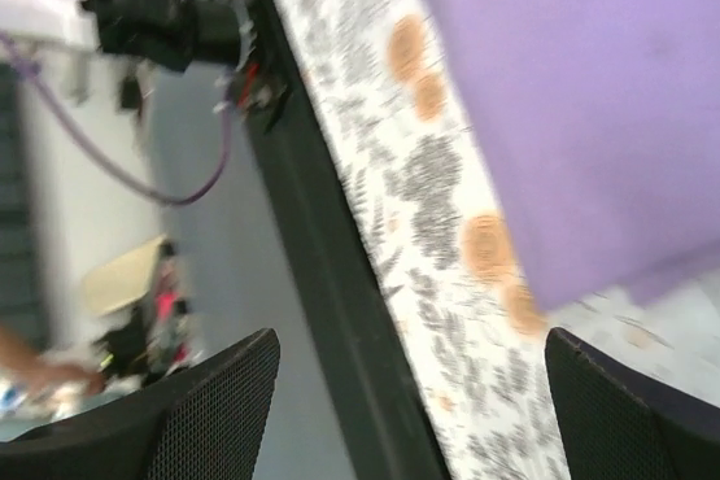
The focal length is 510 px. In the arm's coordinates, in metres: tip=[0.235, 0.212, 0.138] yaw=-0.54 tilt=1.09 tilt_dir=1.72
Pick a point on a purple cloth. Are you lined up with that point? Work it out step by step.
Purple cloth: at (646, 94)
Spot straight below the gripper: (630, 296)
Offset right in the image ≈ 0.005 m
Offset up in the image ≈ 0.087 m
Image right, in the arm's axes = (cos(yaw), sin(yaw)) = (cos(-0.54), sin(-0.54)) = (0.858, -0.514)
Image up, in the arm's axes = (-sin(yaw), cos(yaw)) = (0.514, 0.858)
Move = offset right × image right + offset up × image up = 0.005 × (0.858, -0.514) + 0.087 × (0.514, 0.858) = (0.049, 0.072) m
Target = tip + move = (0.235, 0.212) + (0.049, 0.072) = (0.284, 0.284) m
Distance to move = √(0.049² + 0.072²) = 0.087 m
Lined up (within 0.02 m)? 0.087 ≥ 0.02, so no
